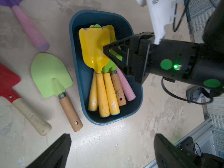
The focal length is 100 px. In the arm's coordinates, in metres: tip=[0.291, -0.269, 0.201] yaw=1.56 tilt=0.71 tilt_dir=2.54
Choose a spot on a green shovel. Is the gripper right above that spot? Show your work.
Green shovel: pixel (50, 74)
Where the gripper would land: (88, 115)
Offset right in the image ≈ -0.078 m
Offset up in the image ≈ 0.085 m
Image right, in the arm's axes = (cos(yaw), sin(yaw)) = (cos(1.56), sin(1.56)) = (0.011, 1.000)
Image up, in the arm's axes = (-sin(yaw), cos(yaw)) = (-1.000, 0.011)
Move = offset right × image right + offset up × image up = -0.078 × (0.011, 1.000) + 0.085 × (-1.000, 0.011) = (-0.086, -0.077) m
New position = tip + move = (0.291, -0.269) + (-0.086, -0.077) = (0.205, -0.346) m
Distance to move = √((-0.086)² + (-0.077)²) = 0.115 m
Lined up (within 0.02 m)? 0.115 ≥ 0.02, so no
